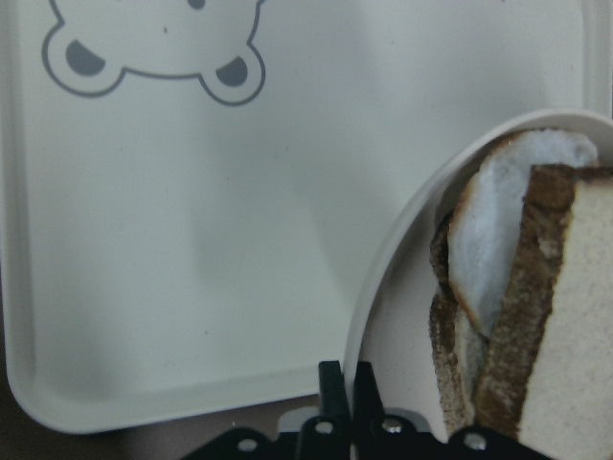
Along the camera's viewing axis, the point at (374, 357) is 18.3 centimetres out.
The vector from the point at (316, 367) to the point at (245, 343) has a length of 4.6 centimetres.
The estimated distance from the point at (439, 104) to the point at (147, 179) is 18.3 centimetres.
The camera's distance to the point at (147, 179) comes out to 22.3 centimetres.
In this image, the depth of the point at (439, 104) is roughly 28.3 centimetres.
The range from the camera to the point at (165, 421) is 23.5 centimetres.
